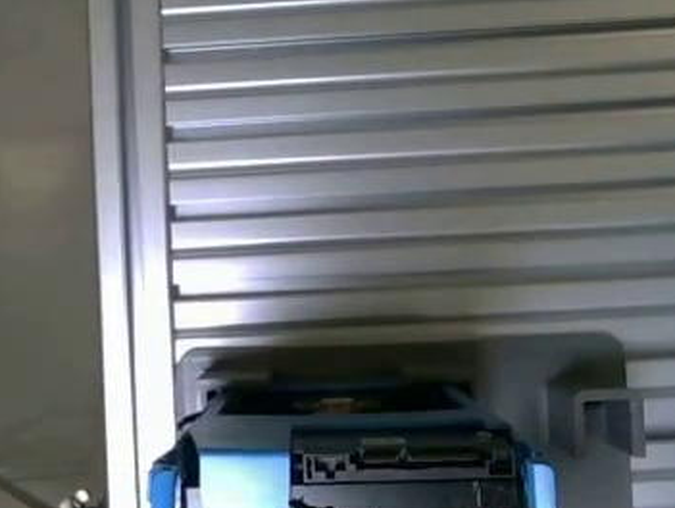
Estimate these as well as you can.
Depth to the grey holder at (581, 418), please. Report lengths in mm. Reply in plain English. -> Maybe 337 mm.
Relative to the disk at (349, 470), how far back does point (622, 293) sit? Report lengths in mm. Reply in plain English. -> Point (622, 293) is farther by 163 mm.
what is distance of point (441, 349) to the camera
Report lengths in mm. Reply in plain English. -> Close to 376 mm.
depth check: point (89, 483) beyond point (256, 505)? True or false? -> true
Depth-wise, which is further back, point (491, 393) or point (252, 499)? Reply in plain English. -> Point (491, 393) is the more distant one.
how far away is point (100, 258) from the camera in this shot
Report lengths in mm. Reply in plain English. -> 373 mm or so.
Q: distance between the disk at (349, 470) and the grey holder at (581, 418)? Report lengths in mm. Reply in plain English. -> Approximately 156 mm.
